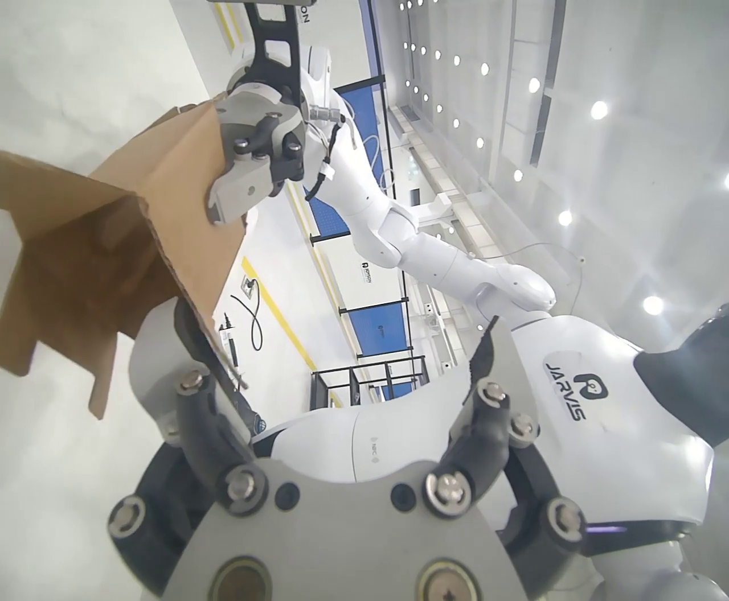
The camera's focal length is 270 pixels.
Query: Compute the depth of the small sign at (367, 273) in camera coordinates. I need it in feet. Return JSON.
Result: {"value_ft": 13.1}
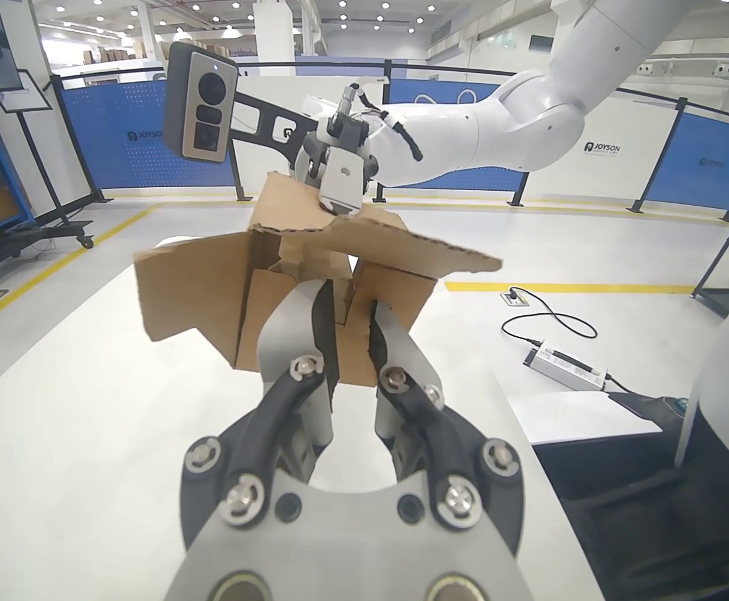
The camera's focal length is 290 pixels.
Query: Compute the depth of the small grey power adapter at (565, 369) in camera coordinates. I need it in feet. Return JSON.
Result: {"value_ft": 3.7}
